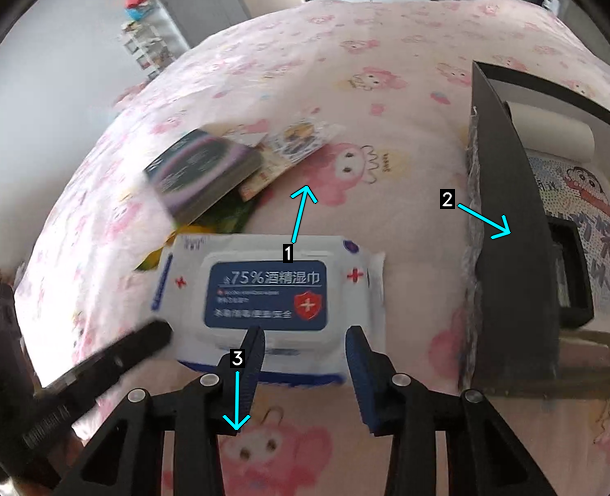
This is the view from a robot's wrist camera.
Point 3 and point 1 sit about 19.6 cm from each other.
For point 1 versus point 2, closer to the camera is point 2.
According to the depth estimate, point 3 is 5.9 cm from the camera.
